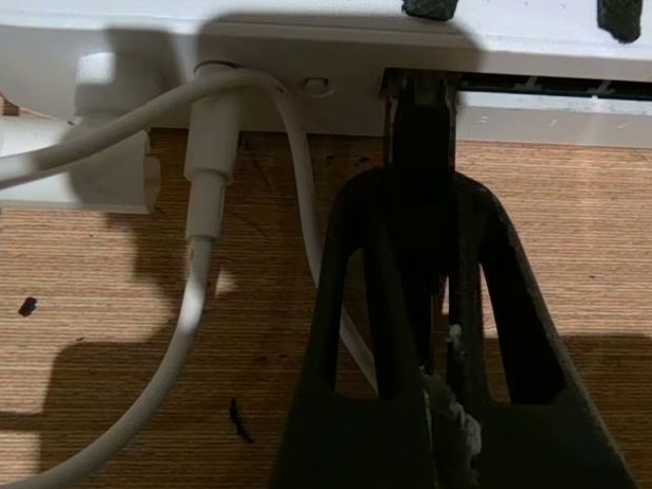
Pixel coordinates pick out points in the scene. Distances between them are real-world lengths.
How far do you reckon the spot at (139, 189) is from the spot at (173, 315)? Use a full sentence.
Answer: Measured in 3D, the distance from the spot at (139, 189) to the spot at (173, 315) is 2.9 centimetres.
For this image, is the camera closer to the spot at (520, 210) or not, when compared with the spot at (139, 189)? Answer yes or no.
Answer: No.
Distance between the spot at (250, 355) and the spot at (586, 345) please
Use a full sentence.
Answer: The actual distance between the spot at (250, 355) and the spot at (586, 345) is close to 6.2 centimetres.
